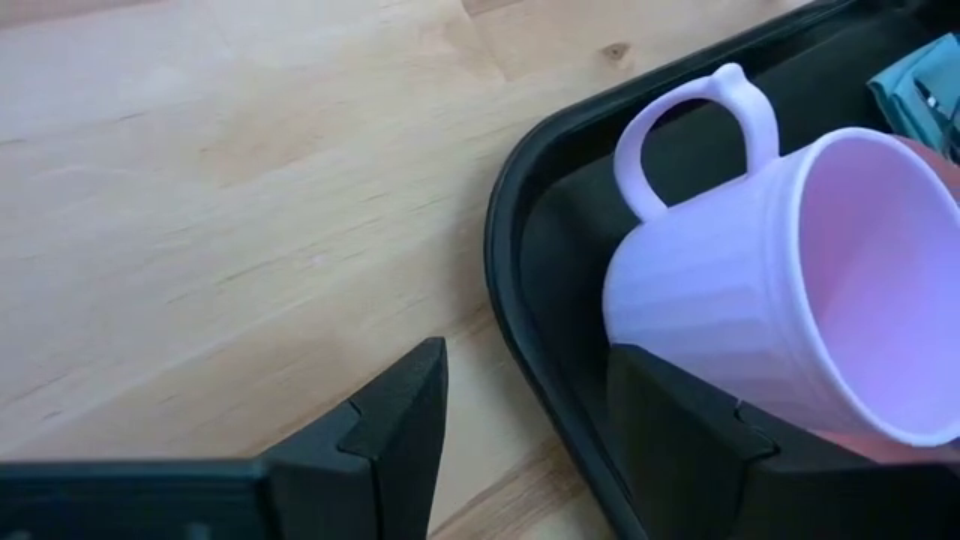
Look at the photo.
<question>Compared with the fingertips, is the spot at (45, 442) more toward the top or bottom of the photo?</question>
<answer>bottom</answer>
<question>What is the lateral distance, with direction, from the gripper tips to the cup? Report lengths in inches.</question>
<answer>right 2.4 inches</answer>
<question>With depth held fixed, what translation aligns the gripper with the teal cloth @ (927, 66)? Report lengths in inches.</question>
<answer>right 11.5 inches; up 3.0 inches</answer>
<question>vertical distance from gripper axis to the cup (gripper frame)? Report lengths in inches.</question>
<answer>up 0.5 inches</answer>
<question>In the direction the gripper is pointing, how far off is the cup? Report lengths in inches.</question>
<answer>about 0.5 inches</answer>
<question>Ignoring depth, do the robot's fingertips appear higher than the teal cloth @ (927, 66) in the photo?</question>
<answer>no</answer>
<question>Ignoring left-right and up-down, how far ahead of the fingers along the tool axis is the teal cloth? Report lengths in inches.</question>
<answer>about 10.4 inches</answer>
